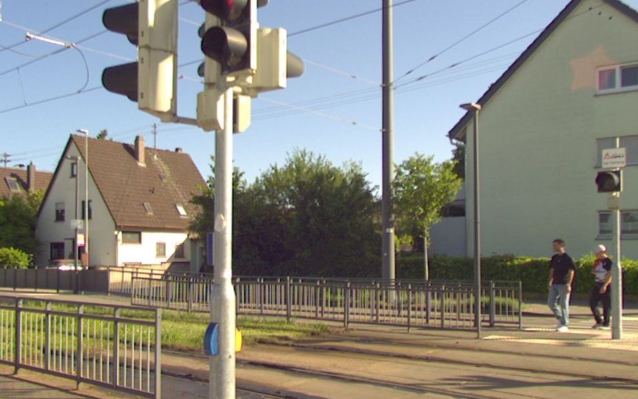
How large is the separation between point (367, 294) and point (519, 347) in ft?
11.5

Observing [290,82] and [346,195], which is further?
[346,195]

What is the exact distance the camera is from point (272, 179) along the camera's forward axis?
30.8 meters

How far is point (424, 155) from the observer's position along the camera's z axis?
22.3 m

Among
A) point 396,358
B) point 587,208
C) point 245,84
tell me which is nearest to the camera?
point 245,84

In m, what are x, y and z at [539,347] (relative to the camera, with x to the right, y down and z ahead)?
(3.55, 2.34, 11.42)

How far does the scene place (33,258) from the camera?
53448mm

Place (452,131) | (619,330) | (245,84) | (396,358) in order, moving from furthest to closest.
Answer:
(452,131)
(619,330)
(396,358)
(245,84)

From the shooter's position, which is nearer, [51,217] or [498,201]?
[498,201]

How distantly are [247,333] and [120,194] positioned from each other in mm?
36050

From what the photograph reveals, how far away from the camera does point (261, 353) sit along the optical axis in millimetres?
10475

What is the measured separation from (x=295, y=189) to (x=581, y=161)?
11342 millimetres

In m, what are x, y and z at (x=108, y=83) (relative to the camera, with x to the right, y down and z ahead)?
(-1.29, -0.69, 4.13)

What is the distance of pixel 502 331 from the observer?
45.1 ft

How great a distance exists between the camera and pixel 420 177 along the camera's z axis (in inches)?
880

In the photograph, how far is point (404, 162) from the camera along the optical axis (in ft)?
74.3

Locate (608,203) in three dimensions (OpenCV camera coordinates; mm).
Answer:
(11098, 187, 27755)

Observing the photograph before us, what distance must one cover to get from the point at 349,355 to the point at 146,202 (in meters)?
39.6

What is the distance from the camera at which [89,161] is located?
1833 inches

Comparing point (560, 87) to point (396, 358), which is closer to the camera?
point (396, 358)

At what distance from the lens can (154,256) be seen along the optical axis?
46.8 m

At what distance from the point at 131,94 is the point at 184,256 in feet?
151

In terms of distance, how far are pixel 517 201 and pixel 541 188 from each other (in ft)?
3.38
